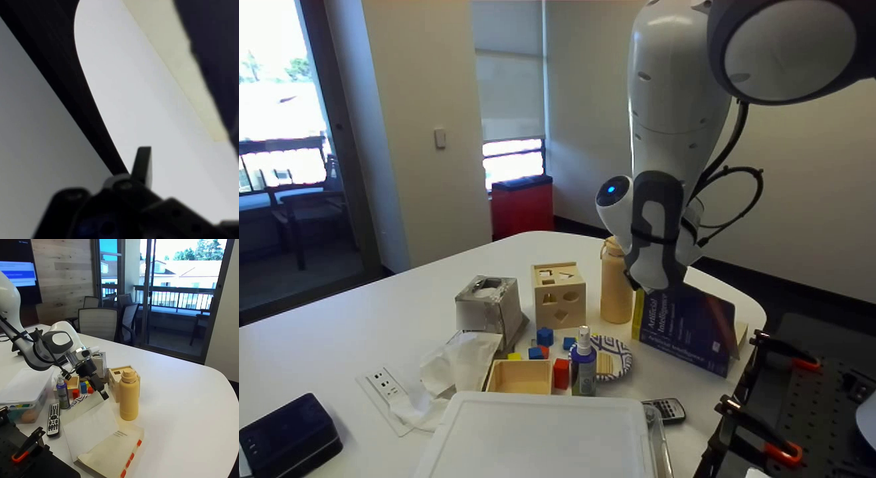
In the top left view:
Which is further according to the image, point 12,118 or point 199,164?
point 12,118

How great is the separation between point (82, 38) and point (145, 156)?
0.383 m

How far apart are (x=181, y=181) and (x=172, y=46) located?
9.89 inches

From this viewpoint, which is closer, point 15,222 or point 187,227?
point 187,227

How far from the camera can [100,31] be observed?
449 mm

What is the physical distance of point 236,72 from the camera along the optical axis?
143 mm

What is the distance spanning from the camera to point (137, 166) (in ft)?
0.438

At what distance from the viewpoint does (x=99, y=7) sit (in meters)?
0.420

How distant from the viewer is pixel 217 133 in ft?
1.210

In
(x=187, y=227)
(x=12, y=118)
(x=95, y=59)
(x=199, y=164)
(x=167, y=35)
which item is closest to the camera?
(x=187, y=227)

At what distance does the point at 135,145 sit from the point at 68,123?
4.200 feet

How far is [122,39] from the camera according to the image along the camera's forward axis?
0.422m

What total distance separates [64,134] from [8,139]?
330mm

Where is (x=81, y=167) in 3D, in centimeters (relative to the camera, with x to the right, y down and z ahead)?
(-20.4, 27.1, 167.2)

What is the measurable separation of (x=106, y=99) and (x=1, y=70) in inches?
48.46

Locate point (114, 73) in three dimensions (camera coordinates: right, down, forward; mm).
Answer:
(-7, -74, 480)

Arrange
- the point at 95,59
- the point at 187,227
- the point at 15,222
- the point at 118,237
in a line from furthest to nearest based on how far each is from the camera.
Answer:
the point at 15,222, the point at 95,59, the point at 118,237, the point at 187,227

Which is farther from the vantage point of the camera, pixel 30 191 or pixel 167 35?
pixel 30 191

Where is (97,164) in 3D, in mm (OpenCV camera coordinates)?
(-123, 268, 1770)

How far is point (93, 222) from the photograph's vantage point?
4.43 inches

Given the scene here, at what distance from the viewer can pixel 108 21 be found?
42.2cm

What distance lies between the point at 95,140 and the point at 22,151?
0.487 metres

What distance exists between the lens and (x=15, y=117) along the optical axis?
1530 mm
